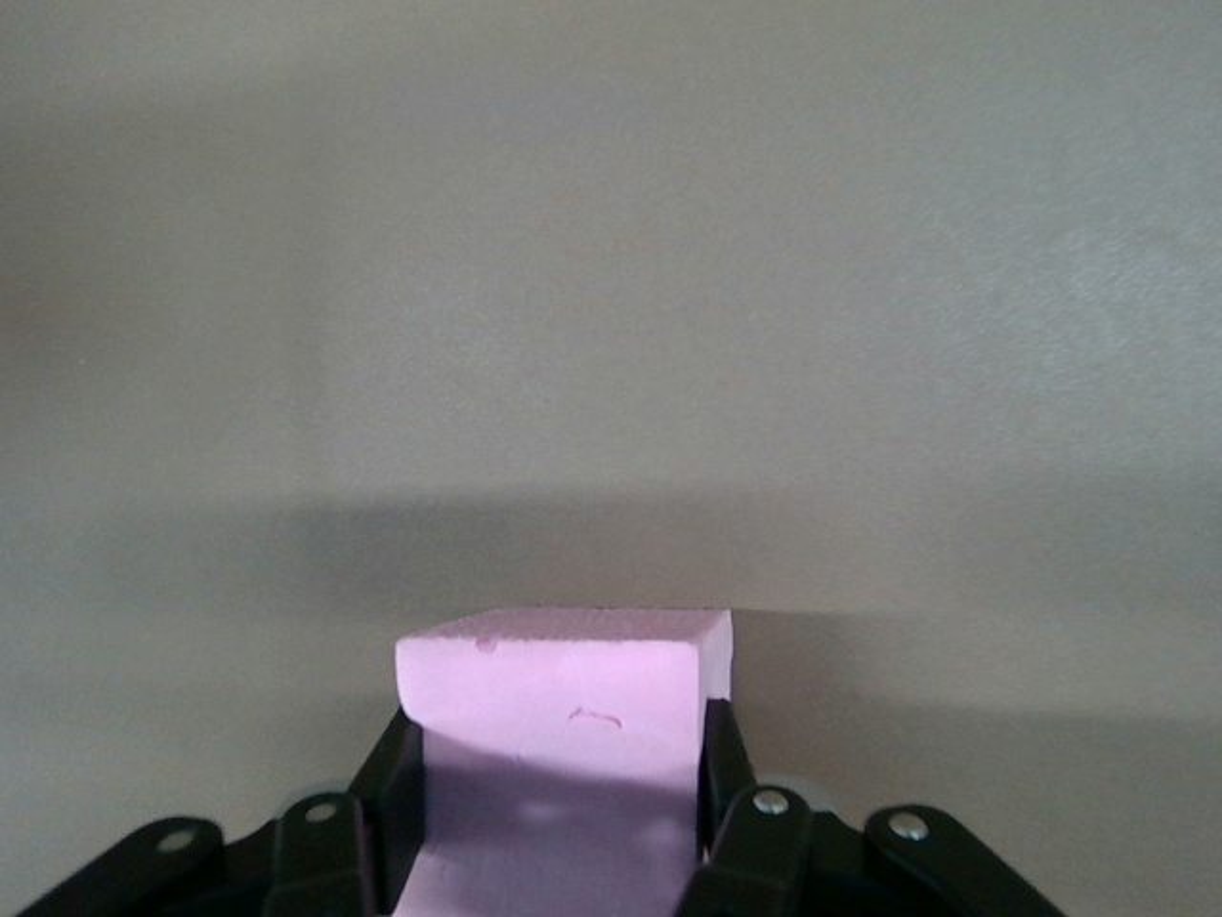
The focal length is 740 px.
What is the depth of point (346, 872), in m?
0.092
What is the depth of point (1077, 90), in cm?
16.0
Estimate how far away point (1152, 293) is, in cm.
15.9
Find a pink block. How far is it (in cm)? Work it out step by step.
Location: (562, 715)
Opposite edges: (425, 761), (697, 763)
Apparent size = √((697 - 425)² + (763 - 761)²) = 272 px
Actual size ≈ 5.0 cm
Distance from the camera = focal length × actual size / apparent size = 740 × 5.0 / 272 = 13.6 cm
